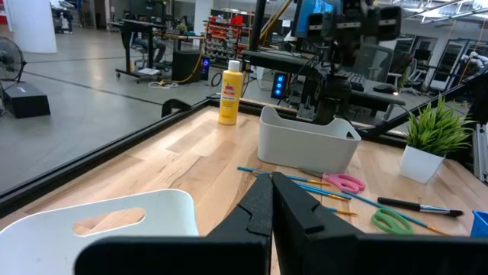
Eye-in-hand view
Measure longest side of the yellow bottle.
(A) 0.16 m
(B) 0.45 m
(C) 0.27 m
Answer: A
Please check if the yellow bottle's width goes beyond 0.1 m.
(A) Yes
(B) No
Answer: B
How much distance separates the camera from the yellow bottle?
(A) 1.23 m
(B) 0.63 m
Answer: B
